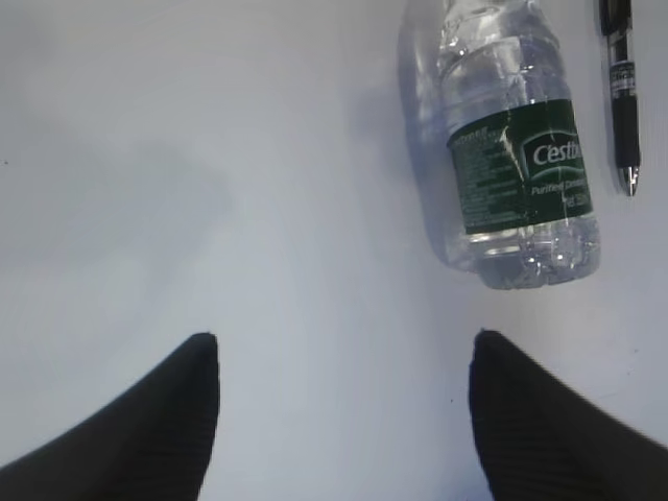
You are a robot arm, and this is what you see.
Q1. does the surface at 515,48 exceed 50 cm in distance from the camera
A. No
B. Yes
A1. A

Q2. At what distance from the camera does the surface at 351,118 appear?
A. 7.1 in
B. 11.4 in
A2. B

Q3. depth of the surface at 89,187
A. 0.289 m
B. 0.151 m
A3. A

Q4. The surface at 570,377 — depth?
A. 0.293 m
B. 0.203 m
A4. A

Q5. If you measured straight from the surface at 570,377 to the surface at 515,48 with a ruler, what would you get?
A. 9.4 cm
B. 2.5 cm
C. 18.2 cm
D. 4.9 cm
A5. C

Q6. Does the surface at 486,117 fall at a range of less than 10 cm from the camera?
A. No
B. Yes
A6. A

